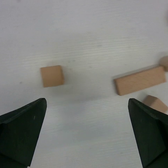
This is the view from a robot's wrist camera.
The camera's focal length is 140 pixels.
* **true width of the cubes at (52, 75):** 3.3 cm
* **camera depth of the cubes at (52, 75):** 20.8 cm
